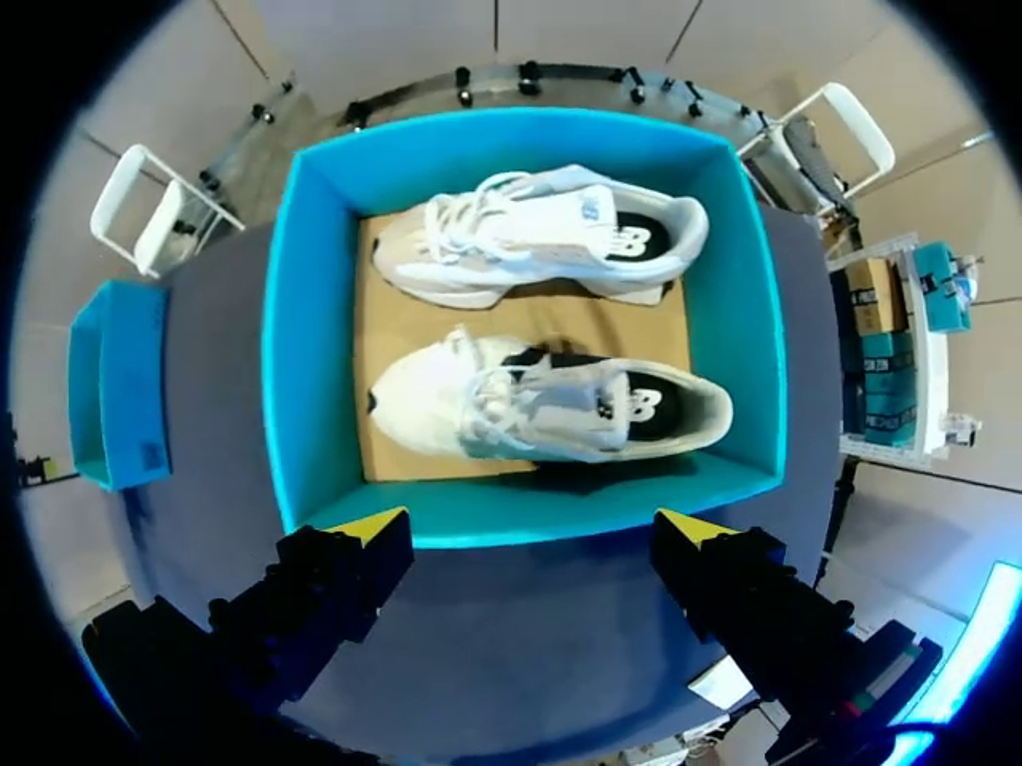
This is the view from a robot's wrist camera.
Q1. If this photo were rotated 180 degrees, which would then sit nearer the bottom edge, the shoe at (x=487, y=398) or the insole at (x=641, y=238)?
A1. The insole

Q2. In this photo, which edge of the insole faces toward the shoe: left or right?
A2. Left

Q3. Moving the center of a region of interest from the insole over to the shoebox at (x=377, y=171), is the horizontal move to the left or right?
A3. Left

